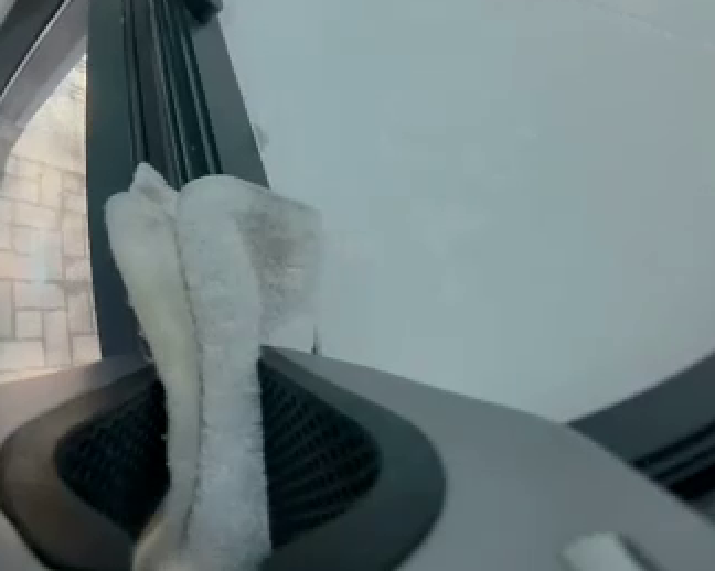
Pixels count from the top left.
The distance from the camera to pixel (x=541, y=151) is 6.3 inches.
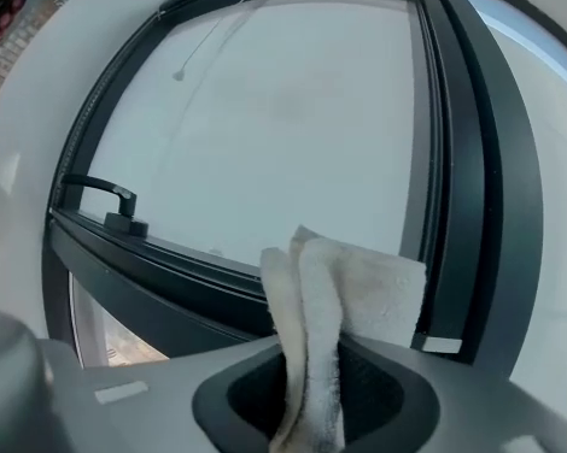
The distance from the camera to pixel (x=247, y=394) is 2.4 inches.
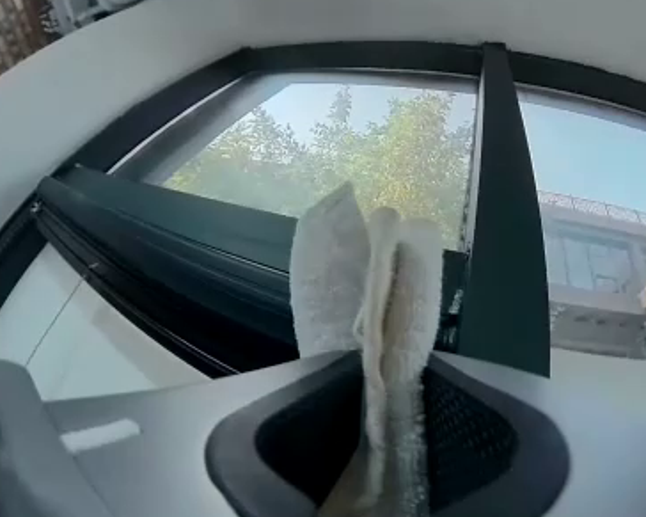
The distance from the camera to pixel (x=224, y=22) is 30.0 inches.
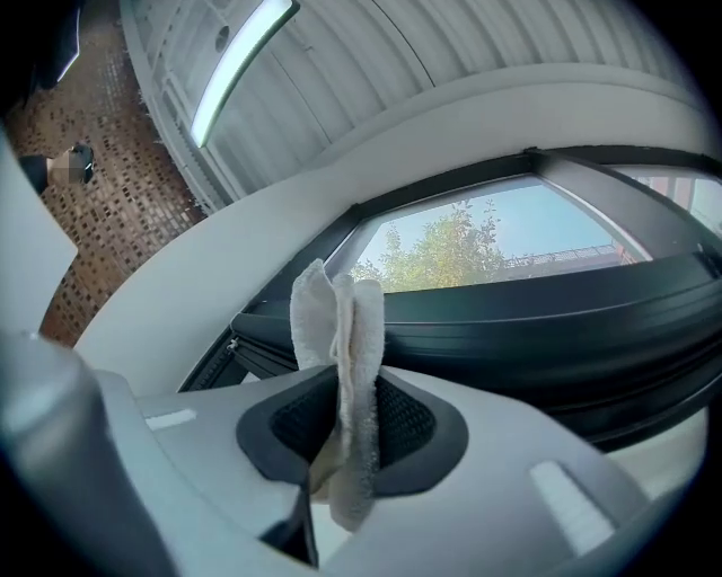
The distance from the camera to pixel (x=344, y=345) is 3.8 inches.
